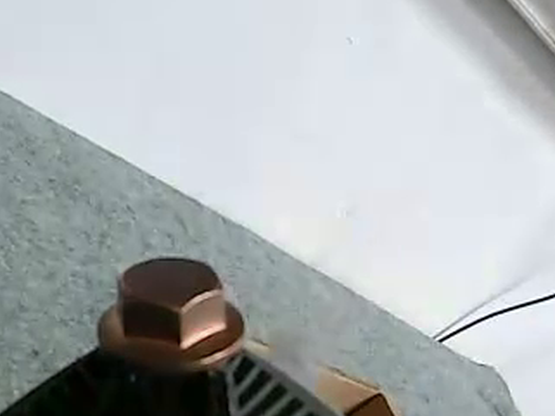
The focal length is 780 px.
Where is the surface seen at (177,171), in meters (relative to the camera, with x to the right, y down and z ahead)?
(-0.068, -0.025, 0.531)

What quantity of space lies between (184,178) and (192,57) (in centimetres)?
9.3

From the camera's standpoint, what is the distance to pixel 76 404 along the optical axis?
106 millimetres

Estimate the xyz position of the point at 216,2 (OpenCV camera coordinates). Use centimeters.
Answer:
(-3.5, -11.9, 45.8)

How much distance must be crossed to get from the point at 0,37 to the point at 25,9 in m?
0.022

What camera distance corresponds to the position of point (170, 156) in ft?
1.707

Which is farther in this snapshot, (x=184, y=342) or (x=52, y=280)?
(x=52, y=280)

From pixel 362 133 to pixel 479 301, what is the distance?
255mm

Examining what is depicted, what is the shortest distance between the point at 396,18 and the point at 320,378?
0.767ft

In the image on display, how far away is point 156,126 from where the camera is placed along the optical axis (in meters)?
0.501

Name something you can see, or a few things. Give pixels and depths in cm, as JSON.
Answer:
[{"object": "copper bolt", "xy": [172, 318], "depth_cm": 10.6}]

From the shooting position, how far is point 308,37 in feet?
1.618

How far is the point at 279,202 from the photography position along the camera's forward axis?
578mm

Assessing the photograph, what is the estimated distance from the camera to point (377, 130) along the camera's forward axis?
56.2 centimetres

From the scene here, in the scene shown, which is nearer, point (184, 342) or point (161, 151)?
point (184, 342)

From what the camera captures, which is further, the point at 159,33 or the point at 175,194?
the point at 175,194

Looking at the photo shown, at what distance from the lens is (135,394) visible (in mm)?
114

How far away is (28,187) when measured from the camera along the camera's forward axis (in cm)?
39.5
